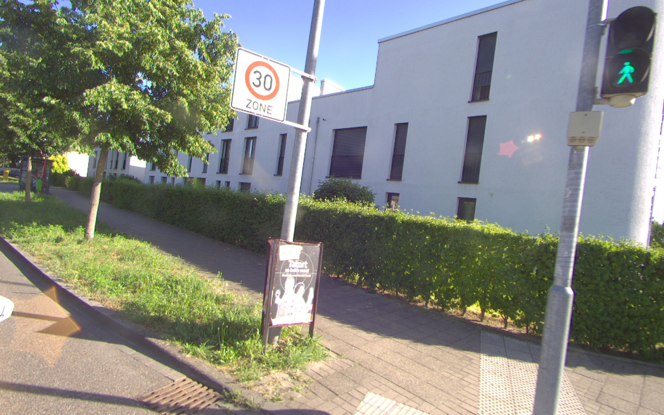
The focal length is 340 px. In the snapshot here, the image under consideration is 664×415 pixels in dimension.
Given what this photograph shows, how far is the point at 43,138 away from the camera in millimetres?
14825

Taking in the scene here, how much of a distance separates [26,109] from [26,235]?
11979 mm

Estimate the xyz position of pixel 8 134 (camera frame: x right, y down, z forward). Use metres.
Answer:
(-12.91, -3.16, 13.57)

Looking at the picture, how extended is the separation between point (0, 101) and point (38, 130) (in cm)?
161

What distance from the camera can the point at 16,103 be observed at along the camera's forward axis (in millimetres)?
13792

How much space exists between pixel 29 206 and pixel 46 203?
203 centimetres

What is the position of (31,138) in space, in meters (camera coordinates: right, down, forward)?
(-12.06, -3.01, 13.63)

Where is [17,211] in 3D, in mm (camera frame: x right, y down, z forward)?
(-10804, -174, 11685)

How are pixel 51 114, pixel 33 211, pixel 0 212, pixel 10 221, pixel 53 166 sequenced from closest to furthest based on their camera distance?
pixel 10 221 < pixel 0 212 < pixel 33 211 < pixel 51 114 < pixel 53 166

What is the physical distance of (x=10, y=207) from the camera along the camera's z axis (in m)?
13.1

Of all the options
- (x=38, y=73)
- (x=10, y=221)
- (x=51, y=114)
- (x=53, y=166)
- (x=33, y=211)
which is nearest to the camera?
(x=38, y=73)

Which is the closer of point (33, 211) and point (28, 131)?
point (33, 211)

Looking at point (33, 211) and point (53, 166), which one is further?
point (53, 166)

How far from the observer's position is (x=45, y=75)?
767 cm

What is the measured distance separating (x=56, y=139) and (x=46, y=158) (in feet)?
34.6

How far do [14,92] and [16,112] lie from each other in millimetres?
774

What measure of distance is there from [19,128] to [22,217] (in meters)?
5.05

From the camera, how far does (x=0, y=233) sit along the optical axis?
28.4 ft

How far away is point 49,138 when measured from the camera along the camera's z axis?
14.2 m

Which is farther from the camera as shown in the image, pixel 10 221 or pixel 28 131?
pixel 28 131

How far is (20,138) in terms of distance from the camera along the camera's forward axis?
45.4ft

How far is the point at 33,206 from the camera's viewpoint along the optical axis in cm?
1383

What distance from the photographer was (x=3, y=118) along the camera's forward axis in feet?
45.7
